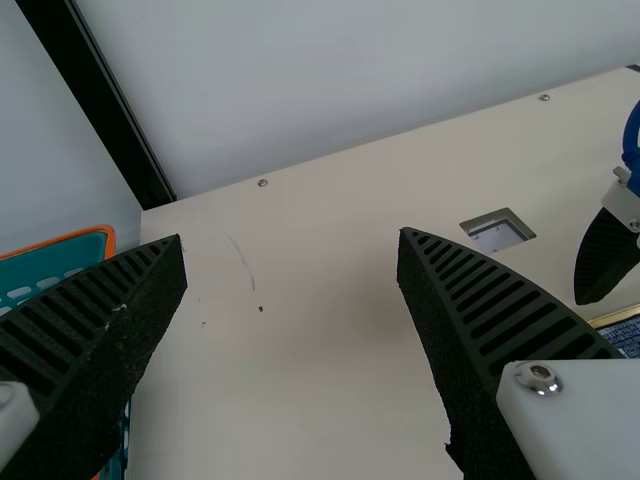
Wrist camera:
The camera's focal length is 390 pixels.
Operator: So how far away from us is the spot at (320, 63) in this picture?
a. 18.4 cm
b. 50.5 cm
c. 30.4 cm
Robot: b
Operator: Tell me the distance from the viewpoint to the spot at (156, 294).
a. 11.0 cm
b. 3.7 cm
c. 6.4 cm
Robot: a
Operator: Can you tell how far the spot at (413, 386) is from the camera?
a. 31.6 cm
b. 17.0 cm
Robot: a
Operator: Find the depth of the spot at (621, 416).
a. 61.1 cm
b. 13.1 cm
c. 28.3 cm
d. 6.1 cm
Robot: d
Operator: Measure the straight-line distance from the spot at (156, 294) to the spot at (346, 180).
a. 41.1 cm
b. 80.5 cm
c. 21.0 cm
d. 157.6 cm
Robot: a
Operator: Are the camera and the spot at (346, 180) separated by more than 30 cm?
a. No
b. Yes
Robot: b
